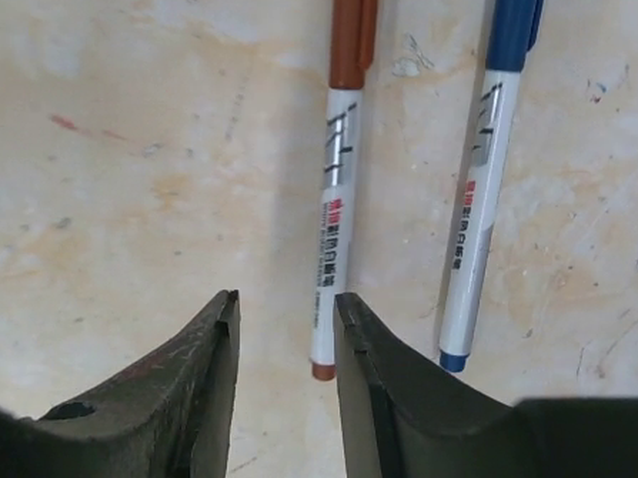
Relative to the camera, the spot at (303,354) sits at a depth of 20.4 centimetres.
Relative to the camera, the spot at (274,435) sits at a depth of 21.7 centimetres.
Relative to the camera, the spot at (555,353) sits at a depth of 19.9 centimetres.
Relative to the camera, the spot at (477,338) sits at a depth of 19.9 centimetres.
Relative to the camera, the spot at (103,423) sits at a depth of 6.7 centimetres.
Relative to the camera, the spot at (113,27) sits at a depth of 16.9 centimetres.
